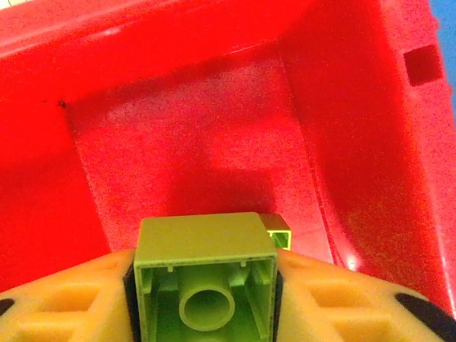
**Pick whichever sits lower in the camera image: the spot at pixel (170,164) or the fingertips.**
The fingertips are lower in the camera image.

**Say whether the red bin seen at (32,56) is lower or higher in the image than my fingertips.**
In the image, the red bin seen at (32,56) appears higher than the fingertips.

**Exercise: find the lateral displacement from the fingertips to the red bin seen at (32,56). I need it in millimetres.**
Around 39 millimetres to the left.

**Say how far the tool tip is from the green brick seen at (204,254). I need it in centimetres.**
2.2 centimetres in a straight line.

